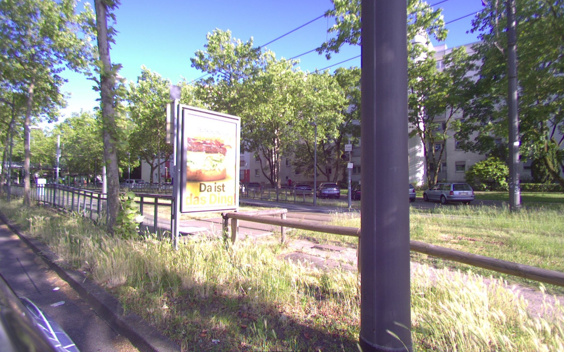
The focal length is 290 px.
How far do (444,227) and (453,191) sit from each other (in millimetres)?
12235

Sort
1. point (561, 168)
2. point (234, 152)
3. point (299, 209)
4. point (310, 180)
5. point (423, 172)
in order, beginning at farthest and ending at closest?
1. point (310, 180)
2. point (423, 172)
3. point (561, 168)
4. point (299, 209)
5. point (234, 152)

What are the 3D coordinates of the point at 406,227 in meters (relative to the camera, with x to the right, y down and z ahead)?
(3.50, 1.39, 7.94)

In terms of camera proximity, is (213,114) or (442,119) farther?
(442,119)

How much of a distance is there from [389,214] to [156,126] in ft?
102

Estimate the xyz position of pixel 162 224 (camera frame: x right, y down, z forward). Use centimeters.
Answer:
(-367, 153, 930)

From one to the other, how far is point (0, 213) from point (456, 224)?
17.4 metres

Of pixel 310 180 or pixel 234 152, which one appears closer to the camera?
pixel 234 152

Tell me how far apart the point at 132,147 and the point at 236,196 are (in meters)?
42.5

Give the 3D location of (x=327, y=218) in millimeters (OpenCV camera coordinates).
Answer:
(1909, 1632, 11333)

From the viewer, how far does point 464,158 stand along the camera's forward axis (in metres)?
37.5

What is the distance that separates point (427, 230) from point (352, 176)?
39.5 m

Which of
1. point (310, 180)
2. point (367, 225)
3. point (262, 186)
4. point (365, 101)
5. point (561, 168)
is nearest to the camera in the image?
point (365, 101)

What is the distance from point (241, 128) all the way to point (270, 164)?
38307 millimetres

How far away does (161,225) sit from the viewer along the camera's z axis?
9.07 metres

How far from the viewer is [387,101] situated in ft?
6.33

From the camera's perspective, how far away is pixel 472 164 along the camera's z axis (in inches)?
1458

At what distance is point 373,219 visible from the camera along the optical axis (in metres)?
10.4

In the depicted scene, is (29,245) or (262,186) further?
(262,186)

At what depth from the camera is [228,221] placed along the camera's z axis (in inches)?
396

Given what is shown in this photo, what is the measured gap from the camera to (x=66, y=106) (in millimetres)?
24153

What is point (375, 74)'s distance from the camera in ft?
6.48

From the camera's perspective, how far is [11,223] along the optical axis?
9.40 meters
